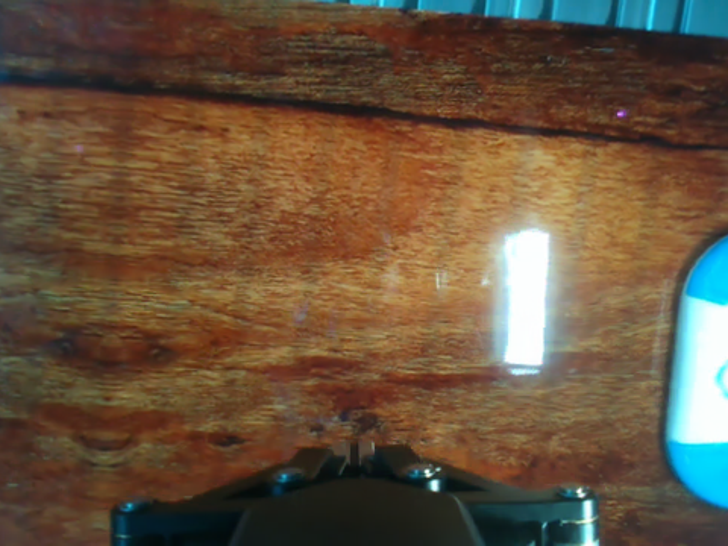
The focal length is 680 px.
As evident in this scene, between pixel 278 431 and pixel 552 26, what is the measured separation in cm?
29.3

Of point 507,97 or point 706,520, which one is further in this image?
point 706,520

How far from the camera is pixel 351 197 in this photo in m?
0.41

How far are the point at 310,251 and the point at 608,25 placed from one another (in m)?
0.22

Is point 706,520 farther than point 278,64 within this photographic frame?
Yes

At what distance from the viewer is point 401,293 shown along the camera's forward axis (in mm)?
417

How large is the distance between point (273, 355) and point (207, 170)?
11.8 cm

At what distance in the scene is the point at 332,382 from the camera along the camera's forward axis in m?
0.42

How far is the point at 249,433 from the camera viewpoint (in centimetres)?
42.5

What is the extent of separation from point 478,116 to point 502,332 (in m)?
0.13

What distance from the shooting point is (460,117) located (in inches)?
15.92

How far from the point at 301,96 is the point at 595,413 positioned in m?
0.27

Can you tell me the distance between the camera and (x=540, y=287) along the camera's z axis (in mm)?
418

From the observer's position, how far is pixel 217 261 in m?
0.41

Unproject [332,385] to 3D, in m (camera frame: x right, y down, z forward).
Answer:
(-0.019, 0.070, 0.423)

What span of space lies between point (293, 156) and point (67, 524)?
0.27 meters

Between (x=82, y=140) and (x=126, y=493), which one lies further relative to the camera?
(x=126, y=493)

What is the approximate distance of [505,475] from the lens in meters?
0.43

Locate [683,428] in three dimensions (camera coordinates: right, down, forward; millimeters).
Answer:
(190, 93, 411)

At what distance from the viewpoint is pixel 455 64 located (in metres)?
0.40

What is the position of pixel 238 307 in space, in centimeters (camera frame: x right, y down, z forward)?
(-7.6, 2.1, 41.5)
